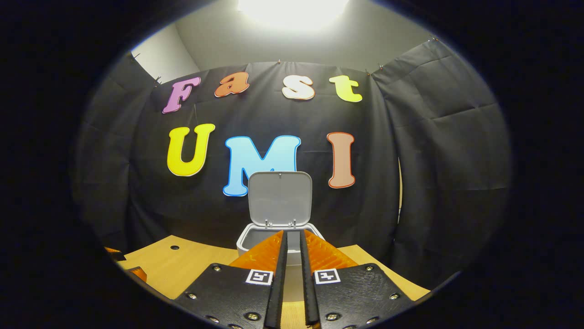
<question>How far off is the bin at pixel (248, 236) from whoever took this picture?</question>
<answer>It's roughly 34.0 centimeters from the lens.</answer>
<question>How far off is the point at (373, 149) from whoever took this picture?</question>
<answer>It's roughly 68.4 centimeters from the lens.</answer>
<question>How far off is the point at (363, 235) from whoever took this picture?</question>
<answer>It's roughly 67.6 centimeters from the lens.</answer>
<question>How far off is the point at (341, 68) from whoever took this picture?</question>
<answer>It's roughly 76.1 centimeters from the lens.</answer>
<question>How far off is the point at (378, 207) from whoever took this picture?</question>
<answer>It's roughly 65.4 centimeters from the lens.</answer>
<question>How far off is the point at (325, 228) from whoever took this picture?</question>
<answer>It's roughly 66.3 centimeters from the lens.</answer>
